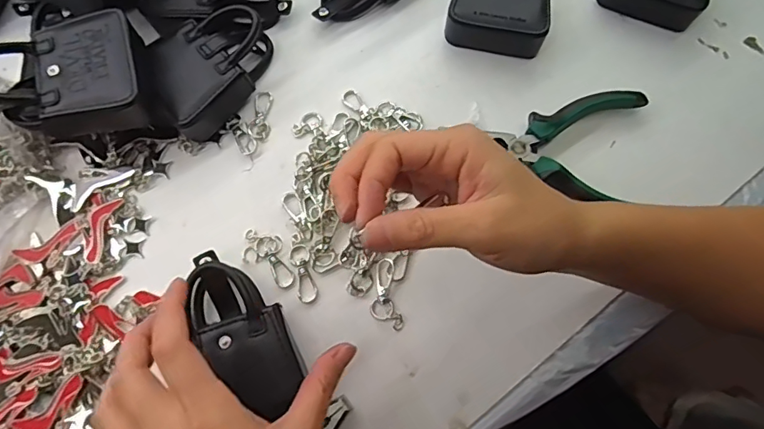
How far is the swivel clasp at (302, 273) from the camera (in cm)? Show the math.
Edges: (296, 244), (310, 303)
Actual span ≈ 4.3 cm
Span in pixels = sqrt((310 - 296)^2 + (303 - 244)^2) = 61 px
Focal length ≈ 500 px
Depth = focal length * actual span / span in pixels = 500 * 4.3 / 61 = 35.2 cm
